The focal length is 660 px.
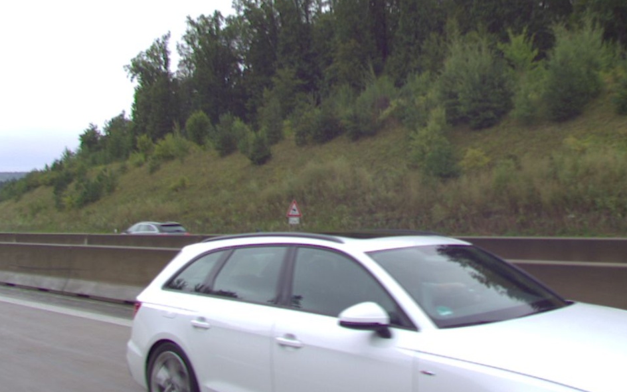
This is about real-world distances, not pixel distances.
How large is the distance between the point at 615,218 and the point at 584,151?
7062 mm

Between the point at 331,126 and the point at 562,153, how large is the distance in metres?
25.2

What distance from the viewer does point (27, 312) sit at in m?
12.2

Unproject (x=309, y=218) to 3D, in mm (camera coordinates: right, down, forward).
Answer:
(-173, 1477, 44627)

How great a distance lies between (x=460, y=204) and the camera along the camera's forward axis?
36.1m

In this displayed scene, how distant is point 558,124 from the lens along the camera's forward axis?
39360 millimetres

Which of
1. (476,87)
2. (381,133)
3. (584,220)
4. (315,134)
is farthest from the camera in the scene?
(315,134)

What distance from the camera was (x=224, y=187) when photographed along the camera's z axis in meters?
59.7

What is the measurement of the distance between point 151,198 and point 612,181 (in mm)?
50038

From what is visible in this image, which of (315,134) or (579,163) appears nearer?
(579,163)

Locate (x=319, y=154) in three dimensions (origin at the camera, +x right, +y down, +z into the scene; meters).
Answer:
(0.62, -3.35, 55.69)

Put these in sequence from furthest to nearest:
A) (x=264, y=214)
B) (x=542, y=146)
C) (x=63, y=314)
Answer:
(x=264, y=214), (x=542, y=146), (x=63, y=314)

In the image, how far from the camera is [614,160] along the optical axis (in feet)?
102

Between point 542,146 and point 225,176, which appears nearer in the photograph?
point 542,146

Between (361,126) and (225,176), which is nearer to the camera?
(361,126)

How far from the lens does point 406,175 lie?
141ft

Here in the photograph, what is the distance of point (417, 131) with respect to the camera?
45902 mm

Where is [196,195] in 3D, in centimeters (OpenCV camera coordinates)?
(-1068, -4, 6278)

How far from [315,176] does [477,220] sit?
1668 cm

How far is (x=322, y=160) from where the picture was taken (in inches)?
2113

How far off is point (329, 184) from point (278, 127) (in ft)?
68.9

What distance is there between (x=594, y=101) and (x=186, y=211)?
3480cm

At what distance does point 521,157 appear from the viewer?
1493 inches
